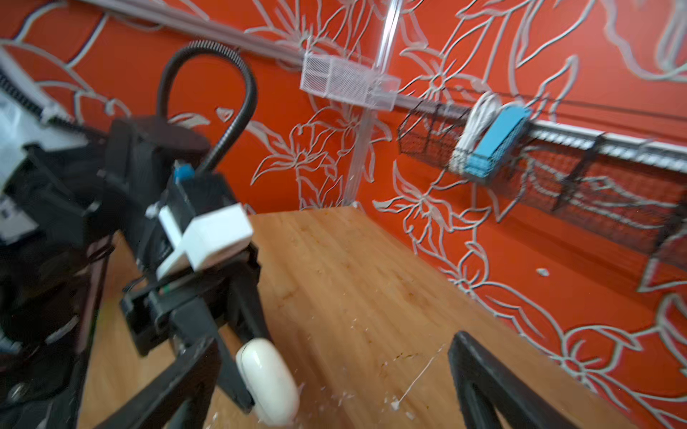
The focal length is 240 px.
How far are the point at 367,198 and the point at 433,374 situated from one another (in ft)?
1.998

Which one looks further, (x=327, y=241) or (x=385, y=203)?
(x=385, y=203)

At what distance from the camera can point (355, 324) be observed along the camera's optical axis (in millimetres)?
455

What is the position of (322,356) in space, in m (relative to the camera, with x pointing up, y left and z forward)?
(-0.224, 0.021, 0.385)

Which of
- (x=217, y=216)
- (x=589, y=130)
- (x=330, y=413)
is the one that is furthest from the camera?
(x=589, y=130)

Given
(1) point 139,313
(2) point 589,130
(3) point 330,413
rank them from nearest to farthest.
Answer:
(1) point 139,313 < (3) point 330,413 < (2) point 589,130

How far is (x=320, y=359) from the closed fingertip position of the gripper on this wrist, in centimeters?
33.6

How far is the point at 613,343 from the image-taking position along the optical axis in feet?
1.450

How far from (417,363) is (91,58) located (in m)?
0.797

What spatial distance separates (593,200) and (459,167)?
238mm

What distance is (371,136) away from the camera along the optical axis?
0.901m

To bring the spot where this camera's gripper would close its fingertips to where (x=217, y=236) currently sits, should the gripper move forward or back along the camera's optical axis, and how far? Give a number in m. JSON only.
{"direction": "forward", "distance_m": 0.041}

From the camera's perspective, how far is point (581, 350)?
476mm

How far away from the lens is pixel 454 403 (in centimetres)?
36.7

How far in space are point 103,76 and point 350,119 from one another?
64.1 cm

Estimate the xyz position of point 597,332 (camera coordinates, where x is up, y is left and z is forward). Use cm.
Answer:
(-22.4, -49.9, 45.7)

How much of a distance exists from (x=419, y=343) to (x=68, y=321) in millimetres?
542

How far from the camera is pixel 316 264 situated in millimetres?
587

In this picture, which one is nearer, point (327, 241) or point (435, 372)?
point (435, 372)

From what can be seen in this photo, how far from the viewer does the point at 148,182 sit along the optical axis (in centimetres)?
19.5

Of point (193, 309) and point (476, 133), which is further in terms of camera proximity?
point (476, 133)

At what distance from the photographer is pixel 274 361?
0.158 m

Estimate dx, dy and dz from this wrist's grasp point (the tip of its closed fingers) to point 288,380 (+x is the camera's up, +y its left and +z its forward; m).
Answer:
(-0.055, 0.029, 0.062)

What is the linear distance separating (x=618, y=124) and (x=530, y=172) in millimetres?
139

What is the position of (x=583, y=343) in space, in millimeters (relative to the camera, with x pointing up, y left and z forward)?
(-252, -488, 473)

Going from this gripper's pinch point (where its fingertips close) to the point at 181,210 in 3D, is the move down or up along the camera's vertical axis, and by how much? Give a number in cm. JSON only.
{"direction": "up", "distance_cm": 4.9}

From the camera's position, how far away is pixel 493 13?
0.556 metres
